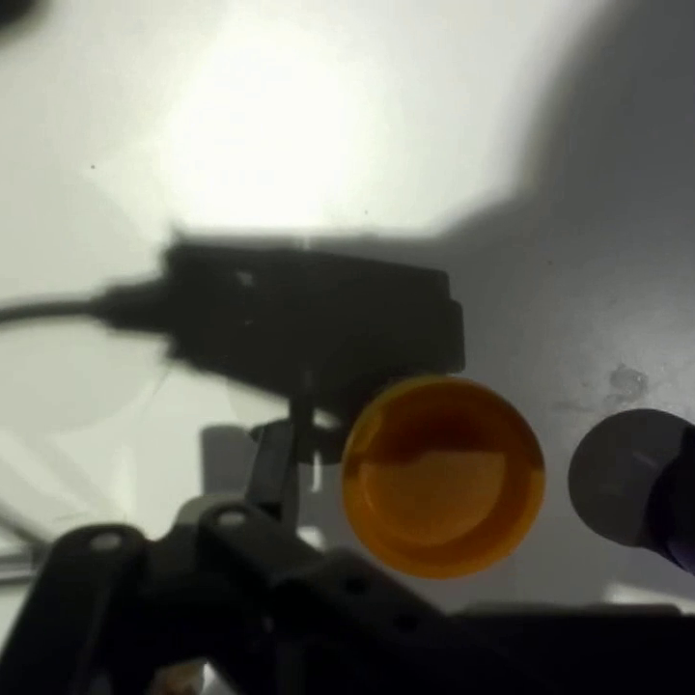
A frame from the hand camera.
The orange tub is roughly 5.2 centimetres across.
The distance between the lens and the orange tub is 18.0 centimetres.
